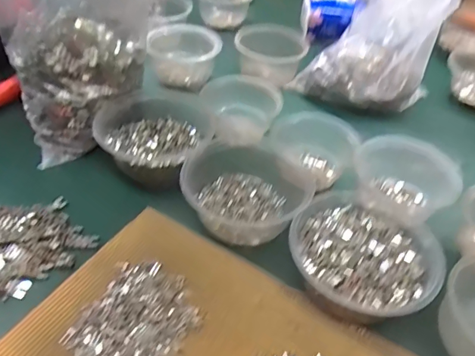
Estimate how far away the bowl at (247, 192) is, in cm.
49.2
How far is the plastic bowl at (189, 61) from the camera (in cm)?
68.0
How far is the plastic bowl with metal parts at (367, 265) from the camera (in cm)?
42.7
